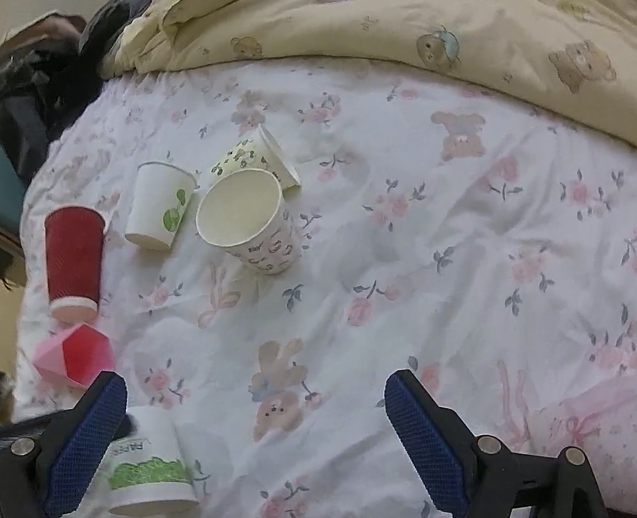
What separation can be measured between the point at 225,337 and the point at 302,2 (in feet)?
1.435

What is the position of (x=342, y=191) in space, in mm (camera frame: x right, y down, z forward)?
(22, -60, 306)

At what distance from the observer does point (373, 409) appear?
21.2 cm

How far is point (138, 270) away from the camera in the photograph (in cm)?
34.7

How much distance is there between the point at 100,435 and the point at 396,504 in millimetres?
178

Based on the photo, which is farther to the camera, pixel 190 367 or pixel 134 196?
pixel 134 196

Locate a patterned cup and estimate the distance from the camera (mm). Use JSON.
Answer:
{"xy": [250, 220], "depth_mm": 252}

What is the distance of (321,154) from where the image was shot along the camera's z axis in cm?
33.4

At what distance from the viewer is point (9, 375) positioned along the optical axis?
103.7 cm

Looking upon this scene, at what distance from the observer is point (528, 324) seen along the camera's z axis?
19.9 centimetres

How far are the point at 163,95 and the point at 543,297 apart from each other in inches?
24.38

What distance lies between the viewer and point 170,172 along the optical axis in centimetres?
32.7

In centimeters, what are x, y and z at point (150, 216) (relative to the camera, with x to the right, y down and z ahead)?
(-16.6, -4.5, 31.3)

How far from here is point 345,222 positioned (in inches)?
11.49

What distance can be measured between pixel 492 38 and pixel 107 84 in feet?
2.950

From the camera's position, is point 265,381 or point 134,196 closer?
point 265,381

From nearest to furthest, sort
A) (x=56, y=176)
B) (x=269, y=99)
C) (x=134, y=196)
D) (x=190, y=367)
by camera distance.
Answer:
(x=190, y=367) < (x=134, y=196) < (x=269, y=99) < (x=56, y=176)

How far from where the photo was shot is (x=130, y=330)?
314 mm
